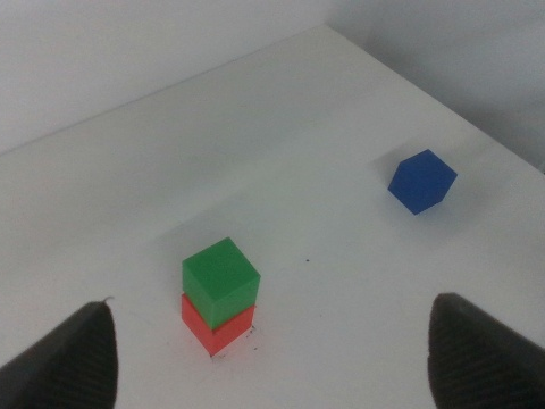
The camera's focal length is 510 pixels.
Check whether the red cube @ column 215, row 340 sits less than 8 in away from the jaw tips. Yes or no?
no
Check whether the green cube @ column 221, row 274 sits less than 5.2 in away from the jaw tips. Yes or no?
no
